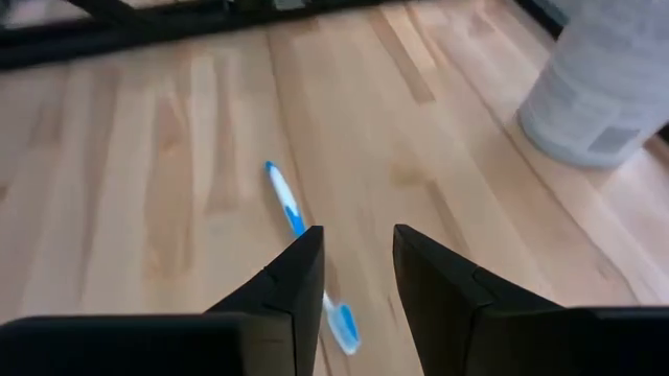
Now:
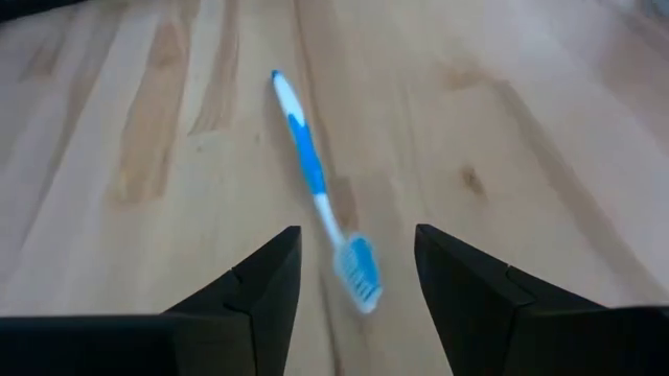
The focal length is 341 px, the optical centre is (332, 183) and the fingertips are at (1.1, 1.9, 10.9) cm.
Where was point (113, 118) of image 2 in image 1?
[132, 196]
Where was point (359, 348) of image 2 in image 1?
out of view
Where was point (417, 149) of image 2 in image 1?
[376, 234]
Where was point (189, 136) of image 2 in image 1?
[205, 215]
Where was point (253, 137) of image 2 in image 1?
[258, 221]
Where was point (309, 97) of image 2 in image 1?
[298, 188]
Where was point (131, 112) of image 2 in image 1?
[148, 192]
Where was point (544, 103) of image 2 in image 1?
[457, 202]
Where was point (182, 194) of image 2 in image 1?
[208, 270]
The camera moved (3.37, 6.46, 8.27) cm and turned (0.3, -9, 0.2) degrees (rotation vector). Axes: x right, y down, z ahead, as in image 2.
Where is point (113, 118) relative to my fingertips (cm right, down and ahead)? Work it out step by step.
In image 1: (132, 196)
Lens distortion: small
Corrected for the turn = (132, 196) rotated by (-0.3, 9, -0.2) degrees = (198, 197)
Parallax in x = 198 − 113 = 85 px
Pixels from centre = 198 − 332 = -134 px
Depth = (focal length × move right − pixels from centre × move ahead) ÷ parallax = (341 × 3.37 − (-134) × 8.27) ÷ 85 = (1149.17 − (-1108.18)) ÷ 85 = 2257.35 ÷ 85 = 26.6 cm
Right of the camera ≈ -17.3 cm
Down from the camera ≈ -5.2 cm
From the fingertips = (right, down, depth) − fingertips = (-17.3, -5.2, 26.6) − (1.1, 1.9, 10.9) = (-18.4, -7.1, 15.7) cm
Between the fingers? no
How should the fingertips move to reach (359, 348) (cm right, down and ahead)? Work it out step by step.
In image 1: out of view, so can't triangulate
Estimated depth ≈ 13.8 cm
Right of the camera = (x − centre x) × depth ÷ focal length = (359 − 332) × 13.8 ÷ 341 = 1.1 cm
Down from the camera = (y − centre y) × depth ÷ focal length = (348 − 183) × 13.8 ÷ 341 = 6.7 cm
From the fingertips = (right, down, depth) − fingertips = (1.1, 6.7, 13.8) − (1.1, 1.9, 10.9) = (0.0, 4.8, 2.9) cm
Between the fingers? no
